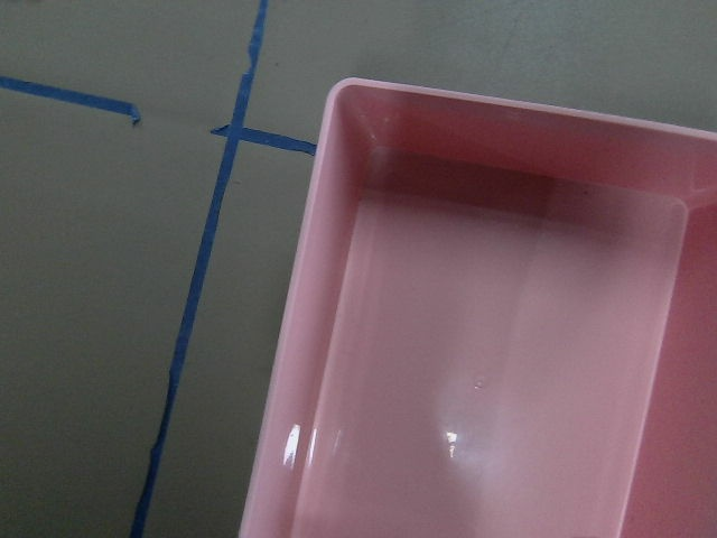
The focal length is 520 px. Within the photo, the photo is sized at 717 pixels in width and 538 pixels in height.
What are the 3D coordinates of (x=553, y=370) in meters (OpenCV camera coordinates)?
(0.134, 0.071, 0.358)

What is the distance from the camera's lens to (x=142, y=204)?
41.3 centimetres

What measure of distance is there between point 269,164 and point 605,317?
0.266m

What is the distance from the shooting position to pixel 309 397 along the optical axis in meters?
0.358

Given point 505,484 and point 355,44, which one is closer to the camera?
point 505,484

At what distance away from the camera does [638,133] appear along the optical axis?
0.884ft

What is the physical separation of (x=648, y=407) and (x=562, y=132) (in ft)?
0.647

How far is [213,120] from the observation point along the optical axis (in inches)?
15.95

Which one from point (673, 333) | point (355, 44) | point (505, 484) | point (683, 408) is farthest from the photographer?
point (355, 44)

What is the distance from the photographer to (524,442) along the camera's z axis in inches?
14.16

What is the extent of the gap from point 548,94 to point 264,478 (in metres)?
0.315

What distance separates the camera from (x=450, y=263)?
0.371m

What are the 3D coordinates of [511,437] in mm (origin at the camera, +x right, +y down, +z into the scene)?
(106, 119, 361)

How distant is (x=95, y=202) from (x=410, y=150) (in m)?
0.256

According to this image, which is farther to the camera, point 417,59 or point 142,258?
point 142,258

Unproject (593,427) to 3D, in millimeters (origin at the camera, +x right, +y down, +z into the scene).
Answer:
(159, 109, 353)

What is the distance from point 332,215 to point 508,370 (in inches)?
6.48

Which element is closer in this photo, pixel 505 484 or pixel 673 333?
pixel 673 333

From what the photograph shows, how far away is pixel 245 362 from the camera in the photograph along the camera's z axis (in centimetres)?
39.5

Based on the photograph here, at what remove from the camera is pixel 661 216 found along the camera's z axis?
1.152ft

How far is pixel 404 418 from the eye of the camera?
37.3cm

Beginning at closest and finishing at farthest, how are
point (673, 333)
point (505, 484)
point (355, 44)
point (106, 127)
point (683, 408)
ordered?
1. point (683, 408)
2. point (673, 333)
3. point (505, 484)
4. point (355, 44)
5. point (106, 127)

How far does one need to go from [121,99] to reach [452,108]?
28.0cm
